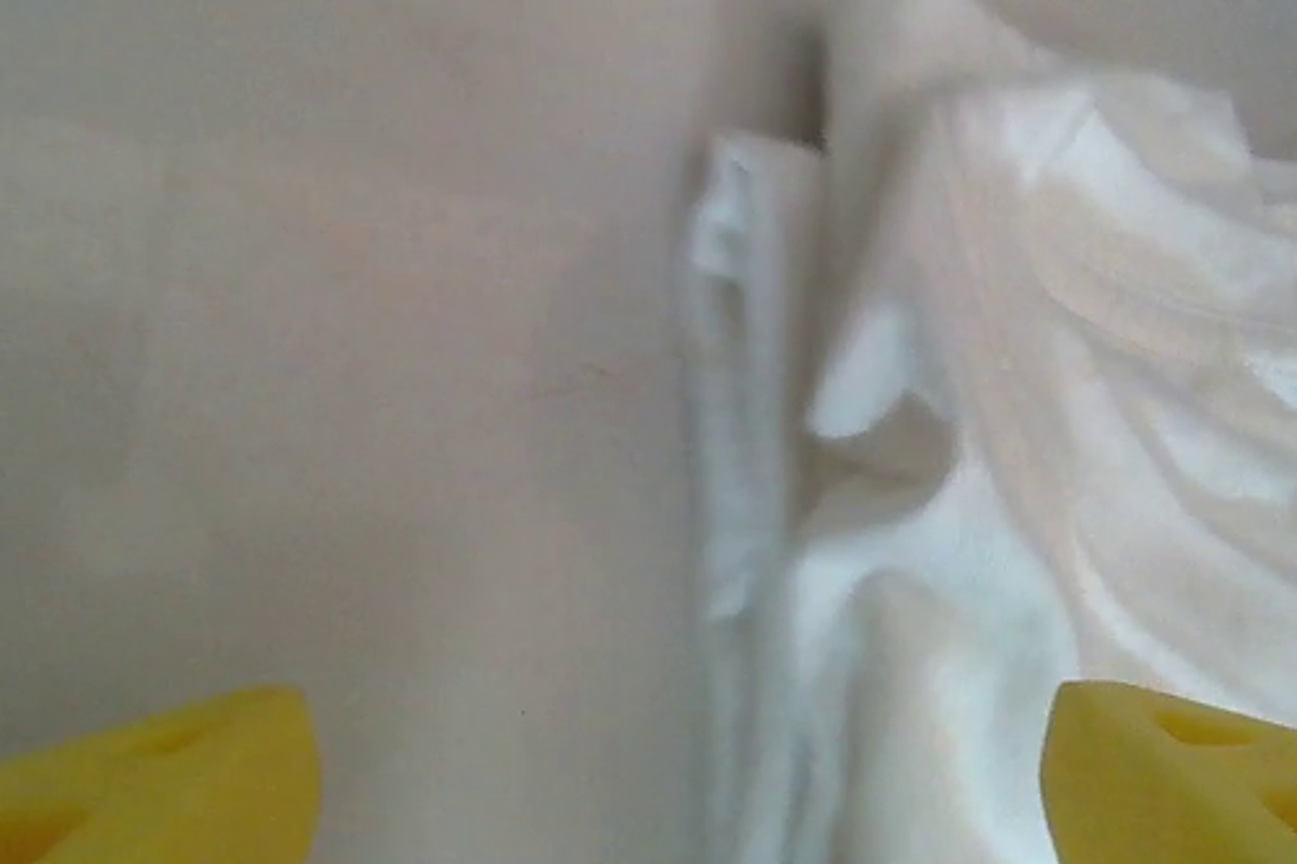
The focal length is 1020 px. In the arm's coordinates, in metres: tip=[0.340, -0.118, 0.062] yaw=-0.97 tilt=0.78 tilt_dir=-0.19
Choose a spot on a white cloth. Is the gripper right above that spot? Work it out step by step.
White cloth: at (1147, 421)
Spot straight below the gripper: (472, 648)
Gap right in the image ≈ 0.095 m
Gap up in the image ≈ 0.028 m
Image right, in the arm's axes = (cos(yaw), sin(yaw)) = (cos(-0.97), sin(-0.97)) = (0.565, -0.825)
Image up, in the arm's axes = (-sin(yaw), cos(yaw)) = (0.825, 0.565)
Move = gap right * image right + gap up * image up = 0.095 * (0.565, -0.825) + 0.028 * (0.825, 0.565) = (0.077, -0.063) m
Goal = tip + move = (0.340, -0.118) + (0.077, -0.063) = (0.417, -0.181) m
Distance to move = sqrt(0.077^2 + (-0.063)^2) = 0.099 m
Lined up (within 0.02 m)? 0.099 >= 0.02, so no
